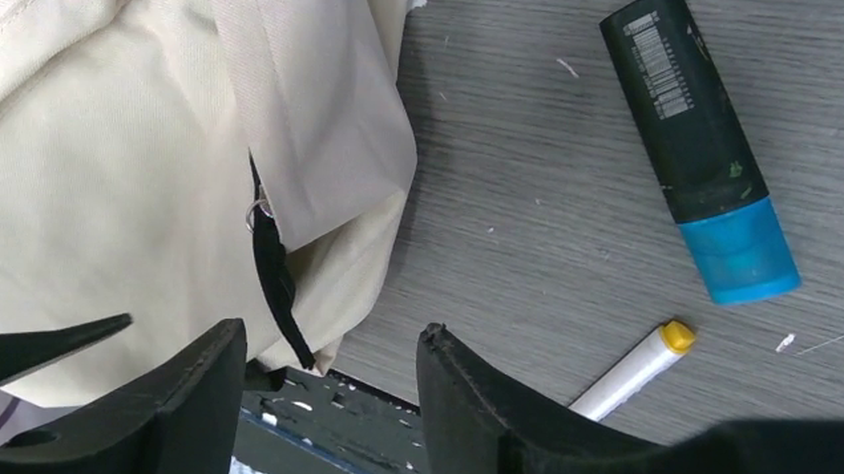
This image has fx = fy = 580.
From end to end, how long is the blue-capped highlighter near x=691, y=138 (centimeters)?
About 10.4 centimeters
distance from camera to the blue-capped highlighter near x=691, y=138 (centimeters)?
About 18.0 centimeters
